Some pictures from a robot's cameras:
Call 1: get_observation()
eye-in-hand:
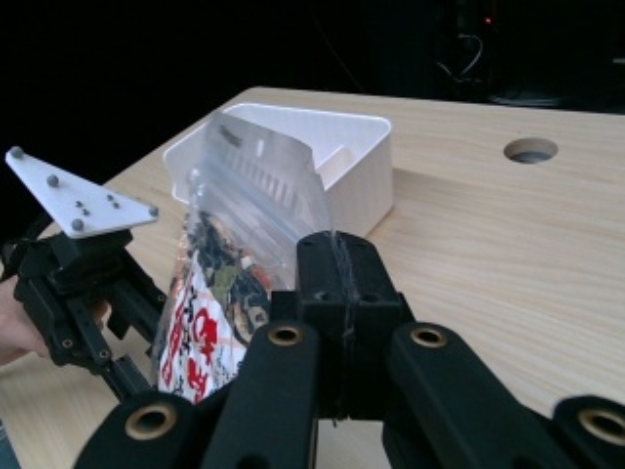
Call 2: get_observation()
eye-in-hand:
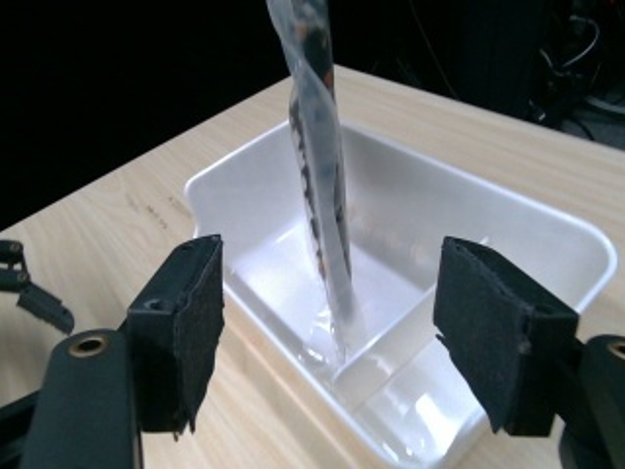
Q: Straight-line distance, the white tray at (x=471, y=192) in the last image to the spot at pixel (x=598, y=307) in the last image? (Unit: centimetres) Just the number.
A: 12.0
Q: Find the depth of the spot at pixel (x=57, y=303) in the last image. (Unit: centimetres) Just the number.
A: 27.5
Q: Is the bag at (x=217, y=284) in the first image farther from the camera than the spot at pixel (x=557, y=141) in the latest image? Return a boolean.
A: False
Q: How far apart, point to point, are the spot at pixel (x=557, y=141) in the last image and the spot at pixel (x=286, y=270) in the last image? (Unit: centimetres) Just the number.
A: 28.2
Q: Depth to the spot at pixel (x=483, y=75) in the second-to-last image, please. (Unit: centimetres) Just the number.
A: 168.8
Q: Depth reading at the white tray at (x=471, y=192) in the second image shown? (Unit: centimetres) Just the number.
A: 25.3
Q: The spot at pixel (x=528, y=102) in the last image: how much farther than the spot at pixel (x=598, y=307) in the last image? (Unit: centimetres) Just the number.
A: 101.1
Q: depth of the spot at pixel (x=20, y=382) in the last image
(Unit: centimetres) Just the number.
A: 31.3
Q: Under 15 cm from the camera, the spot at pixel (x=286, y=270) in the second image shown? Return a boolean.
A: False
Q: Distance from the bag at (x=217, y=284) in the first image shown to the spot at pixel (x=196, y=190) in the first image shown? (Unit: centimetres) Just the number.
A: 4.7
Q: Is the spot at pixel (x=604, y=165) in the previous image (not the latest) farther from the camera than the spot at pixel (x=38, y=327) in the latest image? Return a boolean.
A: True
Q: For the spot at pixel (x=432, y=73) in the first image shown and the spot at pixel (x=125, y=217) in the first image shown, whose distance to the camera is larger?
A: spot at pixel (x=432, y=73) in the first image shown
